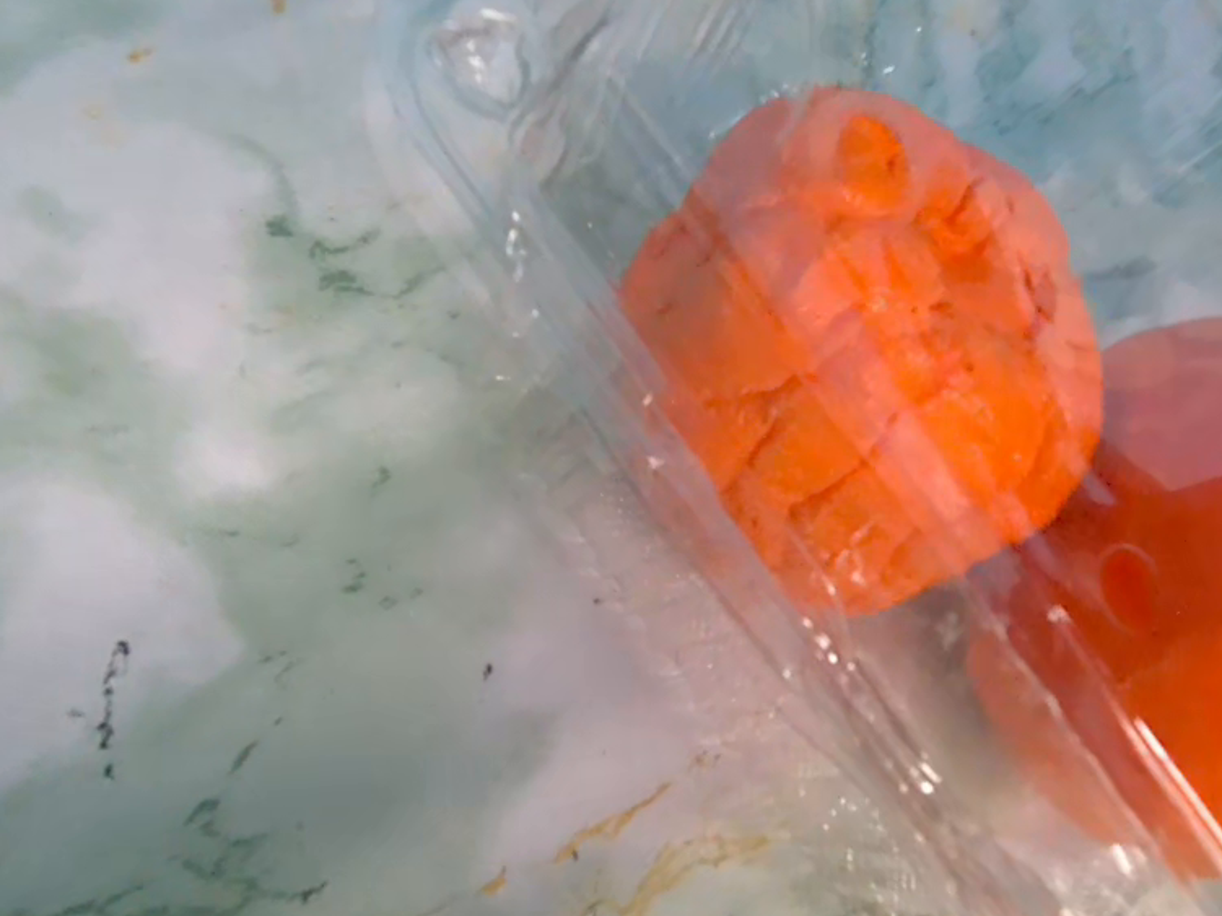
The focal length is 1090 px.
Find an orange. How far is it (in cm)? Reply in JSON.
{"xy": [856, 311], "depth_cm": 12.8}
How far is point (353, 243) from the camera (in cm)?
15.9
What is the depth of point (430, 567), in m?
0.15
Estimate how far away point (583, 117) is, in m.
0.18
